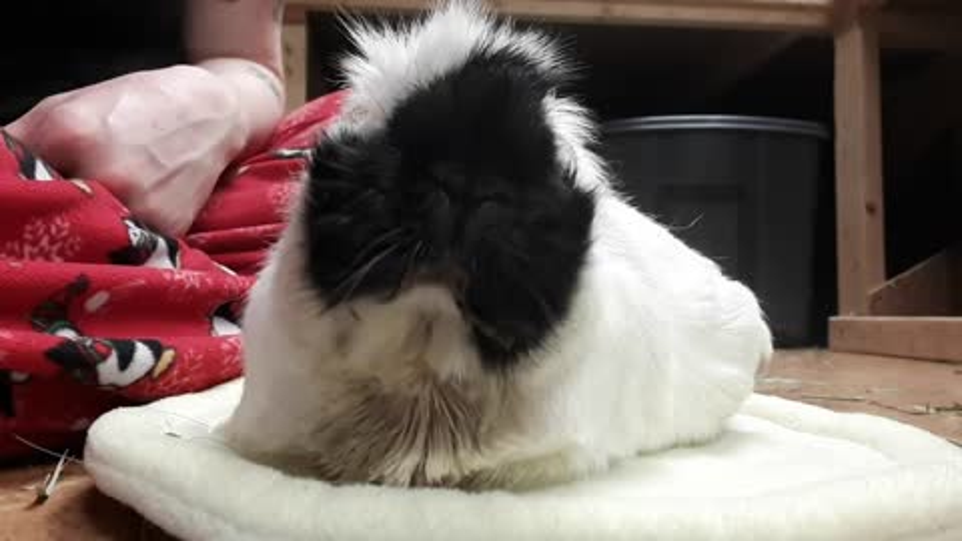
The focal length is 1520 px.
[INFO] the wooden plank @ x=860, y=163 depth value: 162.1 centimetres
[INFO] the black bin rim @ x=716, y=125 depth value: 164.0 centimetres
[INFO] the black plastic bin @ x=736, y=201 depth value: 166.4 centimetres
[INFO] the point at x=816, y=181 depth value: 169.6 centimetres
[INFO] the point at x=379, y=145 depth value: 79.0 centimetres
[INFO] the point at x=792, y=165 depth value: 167.4 centimetres
